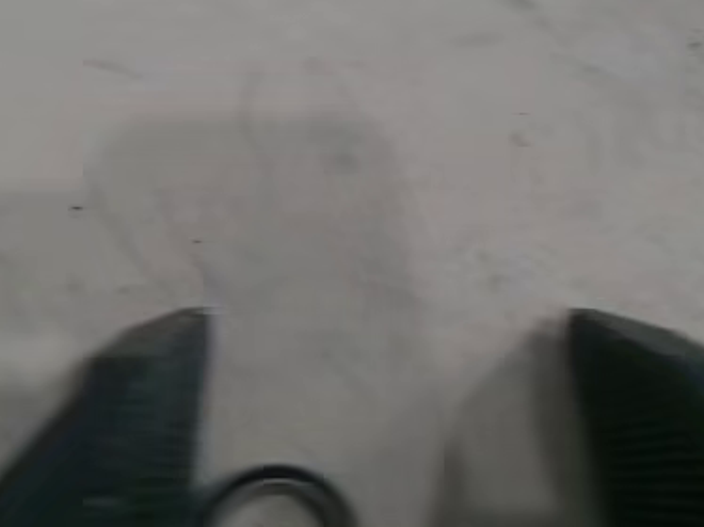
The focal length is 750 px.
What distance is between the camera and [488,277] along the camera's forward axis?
0.114 meters

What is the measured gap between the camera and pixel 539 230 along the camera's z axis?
0.391ft

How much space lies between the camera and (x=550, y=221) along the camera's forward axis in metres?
0.121

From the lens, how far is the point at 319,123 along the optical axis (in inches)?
5.09

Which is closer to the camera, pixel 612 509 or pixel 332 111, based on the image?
pixel 612 509

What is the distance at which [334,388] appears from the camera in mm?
103

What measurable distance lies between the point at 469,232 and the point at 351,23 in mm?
50

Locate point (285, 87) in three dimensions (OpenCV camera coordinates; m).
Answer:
(-0.012, -0.032, 0.133)

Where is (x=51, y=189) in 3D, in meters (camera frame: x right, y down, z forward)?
(-0.049, -0.012, 0.119)

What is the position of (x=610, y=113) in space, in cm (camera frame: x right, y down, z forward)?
(4.6, -2.6, 13.3)

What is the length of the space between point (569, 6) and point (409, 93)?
40 mm

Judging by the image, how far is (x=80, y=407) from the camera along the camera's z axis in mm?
80

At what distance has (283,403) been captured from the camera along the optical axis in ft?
0.333

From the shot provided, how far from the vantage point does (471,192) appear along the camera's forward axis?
12.3 centimetres

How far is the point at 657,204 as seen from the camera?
0.123 m

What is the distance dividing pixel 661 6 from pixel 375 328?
9.1cm

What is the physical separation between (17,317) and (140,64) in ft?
0.173

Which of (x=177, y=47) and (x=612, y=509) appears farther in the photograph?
(x=177, y=47)

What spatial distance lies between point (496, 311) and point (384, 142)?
0.118ft
